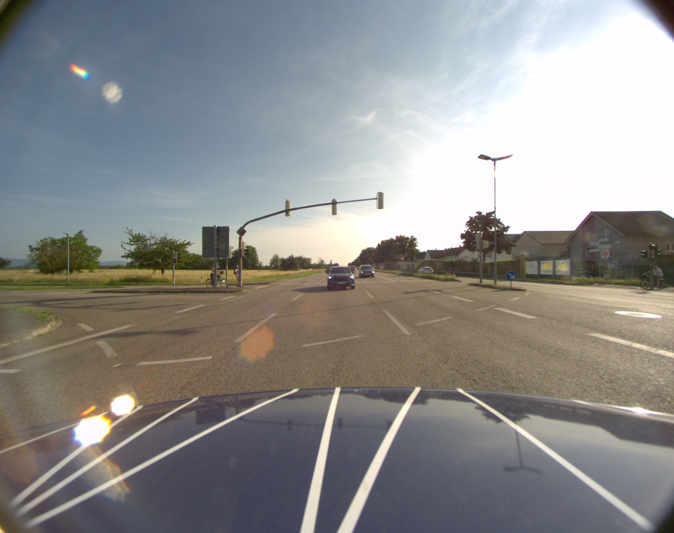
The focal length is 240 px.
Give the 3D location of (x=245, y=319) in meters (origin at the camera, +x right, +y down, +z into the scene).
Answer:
(-3.10, 1.66, 7.88)

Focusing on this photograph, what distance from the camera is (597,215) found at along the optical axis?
38714 mm

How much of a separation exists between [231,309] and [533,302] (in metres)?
12.3

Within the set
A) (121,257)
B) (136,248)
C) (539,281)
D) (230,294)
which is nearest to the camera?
(230,294)

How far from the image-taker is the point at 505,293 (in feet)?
40.7

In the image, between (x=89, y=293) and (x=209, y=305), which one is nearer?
(x=209, y=305)

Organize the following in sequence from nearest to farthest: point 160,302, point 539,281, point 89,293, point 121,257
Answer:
point 160,302, point 89,293, point 539,281, point 121,257

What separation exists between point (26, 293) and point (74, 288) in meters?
4.31

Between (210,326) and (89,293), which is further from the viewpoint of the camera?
(89,293)

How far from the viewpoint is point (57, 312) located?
391 inches

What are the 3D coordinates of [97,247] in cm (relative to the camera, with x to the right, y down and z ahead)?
(-4228, -373, 4152)

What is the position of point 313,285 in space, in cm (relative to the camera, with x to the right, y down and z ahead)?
(-225, 146, 2169)

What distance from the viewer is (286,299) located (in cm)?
1244

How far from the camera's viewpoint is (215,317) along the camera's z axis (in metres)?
8.28

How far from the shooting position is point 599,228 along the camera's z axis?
127 ft

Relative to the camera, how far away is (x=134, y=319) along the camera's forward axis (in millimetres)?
8150

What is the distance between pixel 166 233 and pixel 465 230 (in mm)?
52027

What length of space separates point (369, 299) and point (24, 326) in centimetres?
1152

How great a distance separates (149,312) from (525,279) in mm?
30849

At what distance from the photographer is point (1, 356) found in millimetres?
4823

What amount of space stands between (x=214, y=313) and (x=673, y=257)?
5645cm

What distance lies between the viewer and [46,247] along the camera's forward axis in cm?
3078

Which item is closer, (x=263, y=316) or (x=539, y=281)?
(x=263, y=316)
